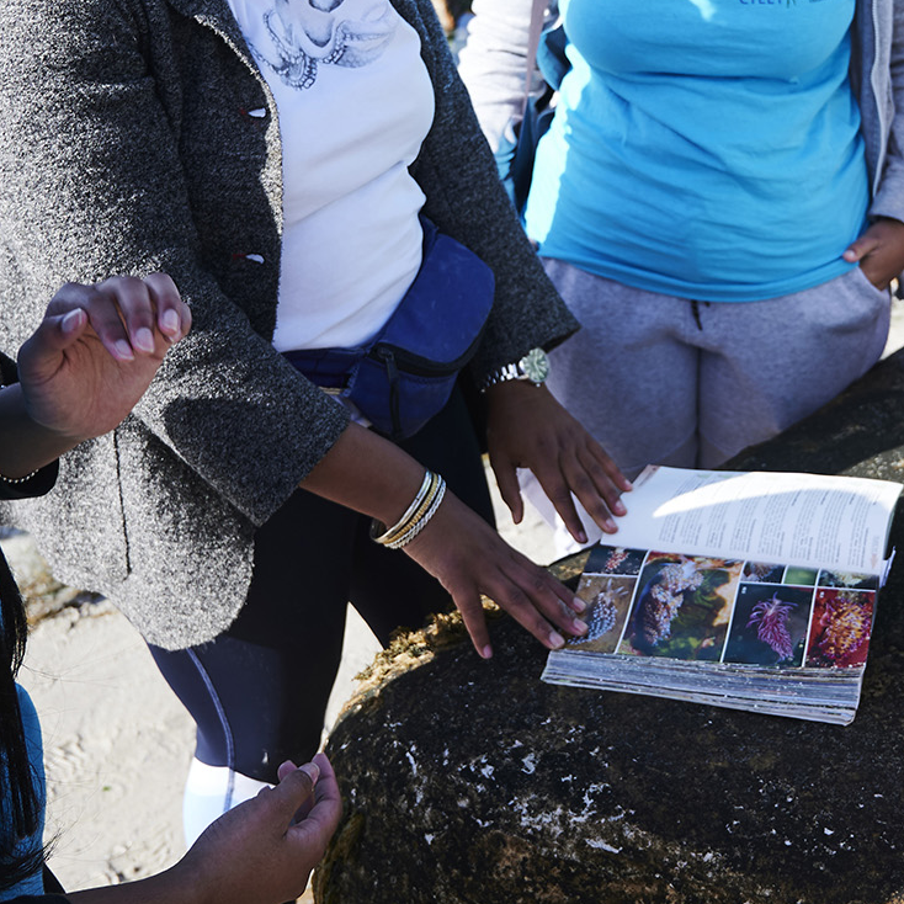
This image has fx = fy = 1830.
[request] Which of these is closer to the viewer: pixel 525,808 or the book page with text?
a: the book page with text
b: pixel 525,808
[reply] b: pixel 525,808
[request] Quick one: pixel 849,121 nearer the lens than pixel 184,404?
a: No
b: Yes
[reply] a: No
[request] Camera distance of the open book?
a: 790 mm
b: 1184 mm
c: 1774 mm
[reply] b: 1184 mm
